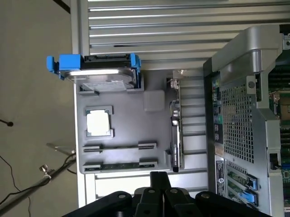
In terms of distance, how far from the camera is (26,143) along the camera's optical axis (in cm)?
120.2

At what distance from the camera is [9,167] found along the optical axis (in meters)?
1.194

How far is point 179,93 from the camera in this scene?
0.291 meters

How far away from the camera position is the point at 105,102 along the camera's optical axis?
37.2 centimetres

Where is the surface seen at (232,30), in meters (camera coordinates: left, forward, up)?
(-0.194, 0.391, 0.178)

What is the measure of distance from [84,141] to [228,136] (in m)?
0.275

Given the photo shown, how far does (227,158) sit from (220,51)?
185mm

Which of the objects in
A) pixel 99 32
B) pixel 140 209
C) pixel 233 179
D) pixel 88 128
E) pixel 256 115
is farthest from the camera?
pixel 99 32

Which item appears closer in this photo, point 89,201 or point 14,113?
point 89,201

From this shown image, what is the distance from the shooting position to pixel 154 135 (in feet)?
1.217

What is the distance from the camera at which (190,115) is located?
380 millimetres

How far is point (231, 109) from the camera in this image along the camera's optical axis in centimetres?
29.4

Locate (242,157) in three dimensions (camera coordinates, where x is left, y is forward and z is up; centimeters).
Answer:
(-14.7, 26.7, -7.2)

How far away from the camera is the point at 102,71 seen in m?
0.231

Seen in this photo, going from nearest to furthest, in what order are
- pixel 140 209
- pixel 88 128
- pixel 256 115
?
pixel 140 209 → pixel 256 115 → pixel 88 128

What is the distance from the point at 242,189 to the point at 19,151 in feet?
4.501

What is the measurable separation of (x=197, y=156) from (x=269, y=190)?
0.170 metres

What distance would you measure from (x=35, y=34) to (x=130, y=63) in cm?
136.2

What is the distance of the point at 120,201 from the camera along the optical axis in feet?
0.313

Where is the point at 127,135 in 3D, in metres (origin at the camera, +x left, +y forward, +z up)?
(0.036, 0.370, -0.052)

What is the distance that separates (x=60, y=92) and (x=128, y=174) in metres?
1.046

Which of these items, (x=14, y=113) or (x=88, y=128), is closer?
(x=88, y=128)
